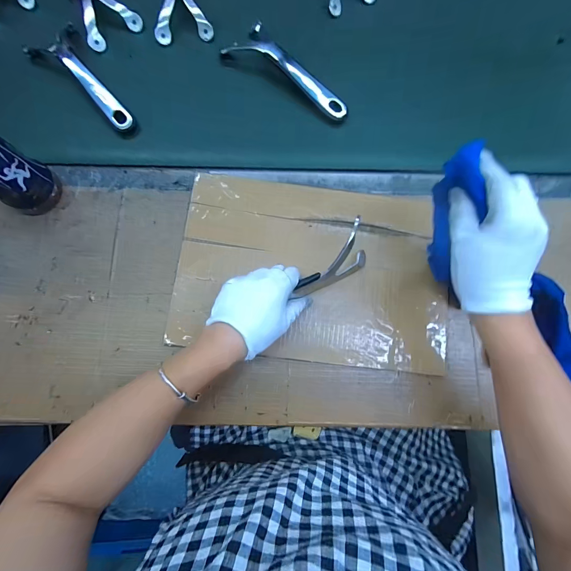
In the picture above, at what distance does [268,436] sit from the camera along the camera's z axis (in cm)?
43.3

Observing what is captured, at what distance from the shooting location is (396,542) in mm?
205

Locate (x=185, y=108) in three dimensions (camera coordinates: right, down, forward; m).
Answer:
(-0.155, -0.272, 0.464)

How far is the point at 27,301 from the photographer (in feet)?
1.300

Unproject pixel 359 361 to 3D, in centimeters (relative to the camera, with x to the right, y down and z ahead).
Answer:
(9.5, 9.7, 38.5)

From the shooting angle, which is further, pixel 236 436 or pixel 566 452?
pixel 236 436

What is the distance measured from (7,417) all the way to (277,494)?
1.221ft

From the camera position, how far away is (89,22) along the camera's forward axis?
1.529 feet

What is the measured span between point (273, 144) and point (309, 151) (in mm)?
60

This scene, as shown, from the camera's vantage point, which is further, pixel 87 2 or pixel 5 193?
pixel 87 2

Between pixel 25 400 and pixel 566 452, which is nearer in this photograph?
pixel 566 452

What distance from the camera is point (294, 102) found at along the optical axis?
0.470m

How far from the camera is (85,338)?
15.38 inches

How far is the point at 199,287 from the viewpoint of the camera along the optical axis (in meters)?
0.406

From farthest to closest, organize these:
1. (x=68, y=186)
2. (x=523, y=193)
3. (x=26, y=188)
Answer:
1. (x=68, y=186)
2. (x=26, y=188)
3. (x=523, y=193)

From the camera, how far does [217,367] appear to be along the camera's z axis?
12.35 inches

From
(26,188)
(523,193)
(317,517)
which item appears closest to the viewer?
(317,517)

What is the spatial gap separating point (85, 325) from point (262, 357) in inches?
9.30

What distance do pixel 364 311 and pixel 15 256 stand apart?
1.569 ft

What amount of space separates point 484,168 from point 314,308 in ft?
0.765

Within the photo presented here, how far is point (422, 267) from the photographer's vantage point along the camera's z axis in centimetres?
40.7

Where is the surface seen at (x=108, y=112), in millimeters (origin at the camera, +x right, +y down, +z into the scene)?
(-255, -249, 434)

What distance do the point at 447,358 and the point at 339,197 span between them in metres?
0.264
